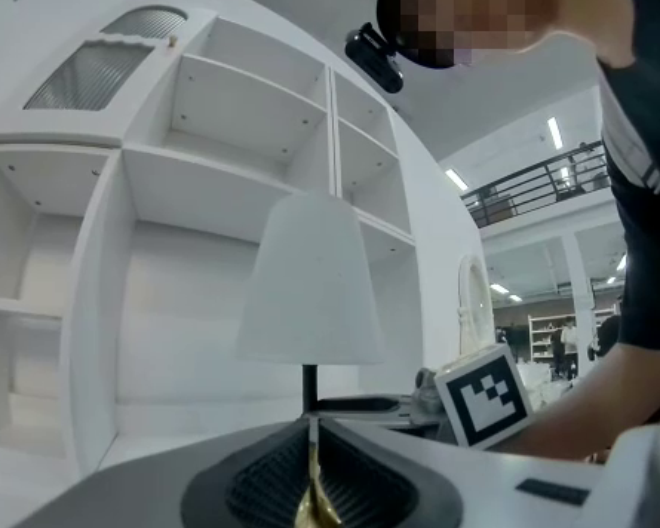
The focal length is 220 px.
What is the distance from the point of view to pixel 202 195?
15.29 inches

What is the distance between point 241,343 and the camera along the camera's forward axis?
17.2cm

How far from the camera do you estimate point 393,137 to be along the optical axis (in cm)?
74.6

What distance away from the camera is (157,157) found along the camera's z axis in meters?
0.284

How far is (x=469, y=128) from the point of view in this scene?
12.767ft

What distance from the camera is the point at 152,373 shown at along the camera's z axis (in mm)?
356

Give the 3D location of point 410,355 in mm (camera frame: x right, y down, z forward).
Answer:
(215, 233, 540)

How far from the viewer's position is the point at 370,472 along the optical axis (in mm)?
58

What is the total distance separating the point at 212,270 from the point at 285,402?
398mm

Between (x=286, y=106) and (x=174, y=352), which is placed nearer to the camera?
(x=174, y=352)

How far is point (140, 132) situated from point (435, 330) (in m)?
1.203

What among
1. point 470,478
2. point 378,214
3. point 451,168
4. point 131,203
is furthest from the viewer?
point 451,168

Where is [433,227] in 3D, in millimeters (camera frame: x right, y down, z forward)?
(596, -222, 1259)

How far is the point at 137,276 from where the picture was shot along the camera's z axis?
1.316 ft

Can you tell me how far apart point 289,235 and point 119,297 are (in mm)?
420

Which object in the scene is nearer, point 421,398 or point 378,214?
point 421,398

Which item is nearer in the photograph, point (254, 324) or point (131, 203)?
point (254, 324)

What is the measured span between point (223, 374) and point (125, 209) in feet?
1.346

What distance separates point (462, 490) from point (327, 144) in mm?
597

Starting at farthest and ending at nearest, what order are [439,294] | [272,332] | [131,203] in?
[439,294]
[131,203]
[272,332]

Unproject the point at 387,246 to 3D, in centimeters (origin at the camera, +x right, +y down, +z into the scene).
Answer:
(16.1, -5.0, 62.4)

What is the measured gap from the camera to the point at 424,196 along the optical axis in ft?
4.321

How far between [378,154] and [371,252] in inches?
12.45
